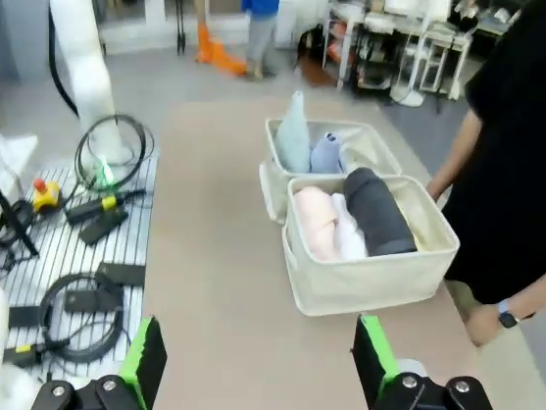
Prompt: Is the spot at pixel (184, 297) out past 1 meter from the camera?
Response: No.

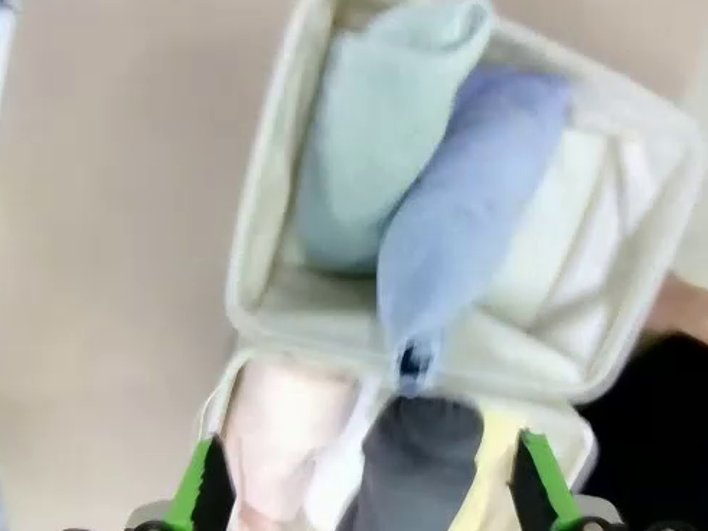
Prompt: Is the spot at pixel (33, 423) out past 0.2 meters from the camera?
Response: Yes.

